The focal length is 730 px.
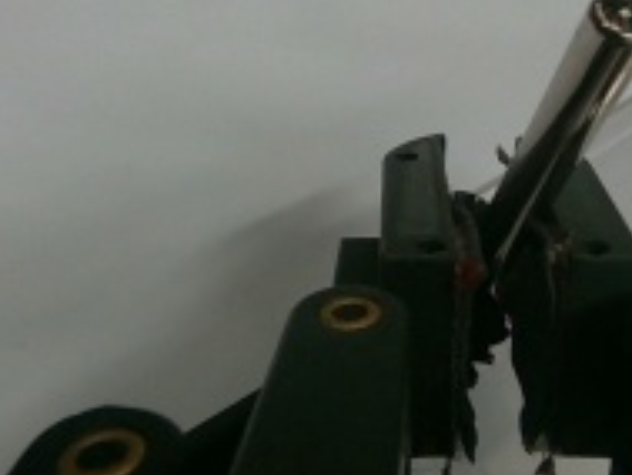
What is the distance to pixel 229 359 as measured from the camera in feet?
0.37

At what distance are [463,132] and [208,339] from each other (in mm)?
62

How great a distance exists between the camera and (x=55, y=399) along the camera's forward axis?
0.11 meters

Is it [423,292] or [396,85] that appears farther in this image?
[396,85]

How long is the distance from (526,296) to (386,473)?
36mm

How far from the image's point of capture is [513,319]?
89 millimetres

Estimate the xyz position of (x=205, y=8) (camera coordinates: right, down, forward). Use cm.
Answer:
(-2.1, -4.5, 14.3)

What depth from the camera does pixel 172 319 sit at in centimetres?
11.4

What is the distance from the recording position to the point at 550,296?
0.08m

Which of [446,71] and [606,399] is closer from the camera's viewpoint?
[606,399]

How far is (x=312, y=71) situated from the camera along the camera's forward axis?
139 millimetres

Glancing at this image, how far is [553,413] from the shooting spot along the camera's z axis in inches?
3.06

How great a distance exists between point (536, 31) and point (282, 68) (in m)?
0.06

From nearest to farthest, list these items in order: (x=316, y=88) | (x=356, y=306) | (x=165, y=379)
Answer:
(x=356, y=306) → (x=165, y=379) → (x=316, y=88)

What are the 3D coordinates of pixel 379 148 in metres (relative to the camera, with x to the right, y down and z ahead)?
(0.012, -0.016, 0.133)

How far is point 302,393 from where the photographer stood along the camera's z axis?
0.06 metres

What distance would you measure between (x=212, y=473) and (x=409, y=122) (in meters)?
0.09

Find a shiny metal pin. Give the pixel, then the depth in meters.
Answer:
(573, 125), 0.072 meters
